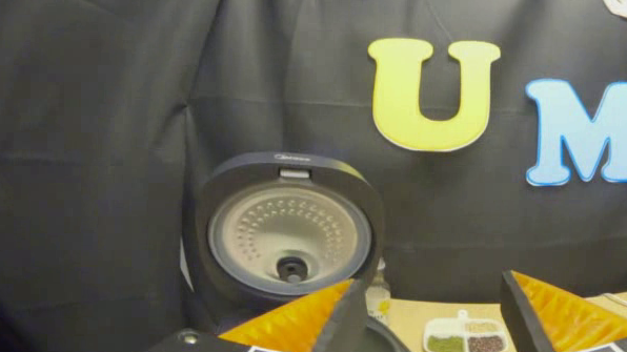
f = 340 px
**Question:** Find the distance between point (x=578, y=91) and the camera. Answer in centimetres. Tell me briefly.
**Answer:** Point (x=578, y=91) appears at a camera distance of 67.6 centimetres.

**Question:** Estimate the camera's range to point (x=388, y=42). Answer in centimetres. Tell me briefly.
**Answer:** Point (x=388, y=42) appears at a camera distance of 86.6 centimetres.

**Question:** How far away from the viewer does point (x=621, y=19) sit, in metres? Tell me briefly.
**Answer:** The distance between the lens and point (x=621, y=19) is 0.597 metres.

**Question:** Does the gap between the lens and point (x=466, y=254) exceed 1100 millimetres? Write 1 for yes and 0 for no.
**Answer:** 0

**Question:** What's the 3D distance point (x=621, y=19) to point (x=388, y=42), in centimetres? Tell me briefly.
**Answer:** The direct distance between point (x=621, y=19) and point (x=388, y=42) works out to 77.9 centimetres.

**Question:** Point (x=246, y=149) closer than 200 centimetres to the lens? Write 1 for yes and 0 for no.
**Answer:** 1

